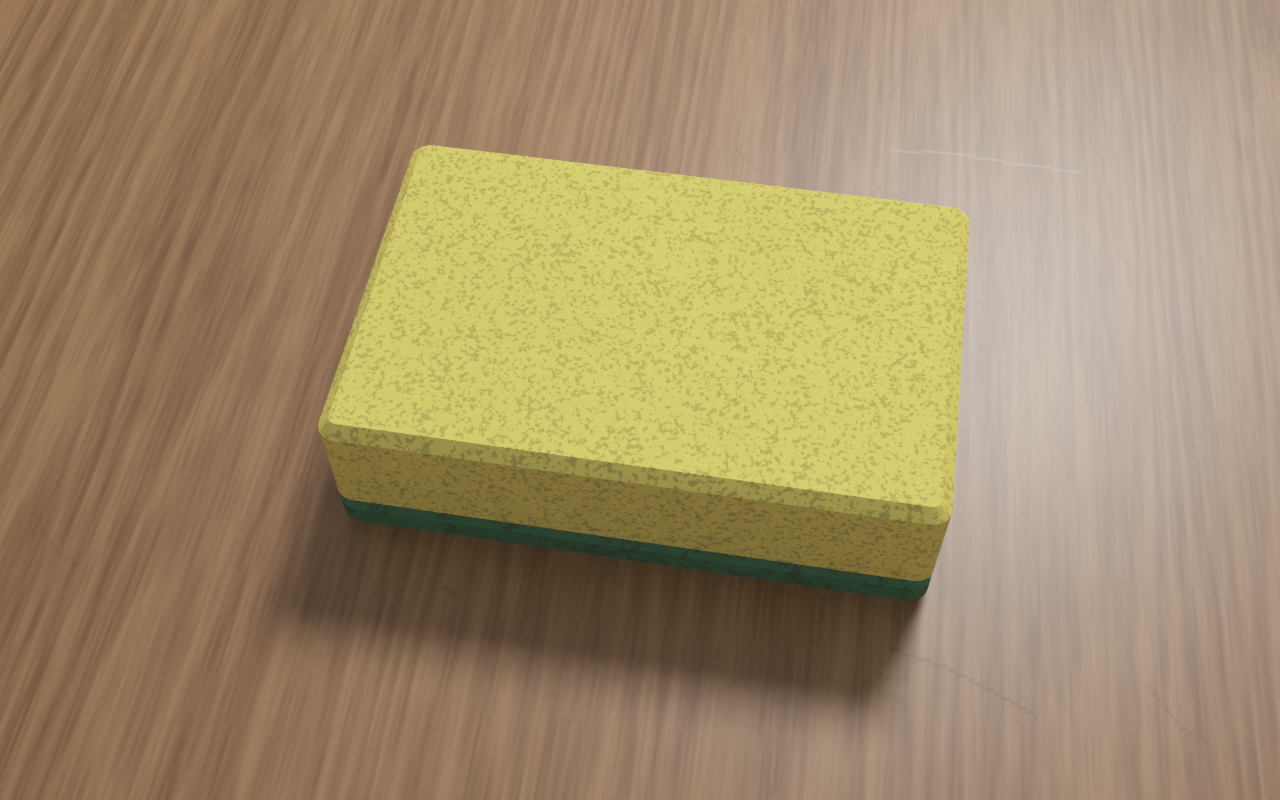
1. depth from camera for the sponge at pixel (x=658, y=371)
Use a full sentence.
The sponge at pixel (x=658, y=371) lies at roughly 24.7 cm from the camera.
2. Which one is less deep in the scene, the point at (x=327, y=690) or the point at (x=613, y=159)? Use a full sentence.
The nearer to the camera, of the point at (x=327, y=690) and the point at (x=613, y=159), is the point at (x=327, y=690).
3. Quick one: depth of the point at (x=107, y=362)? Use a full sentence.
In this image, the depth of the point at (x=107, y=362) is roughly 28.4 cm.
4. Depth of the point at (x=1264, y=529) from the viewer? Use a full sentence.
The point at (x=1264, y=529) has a depth from the camera of 26.2 cm.
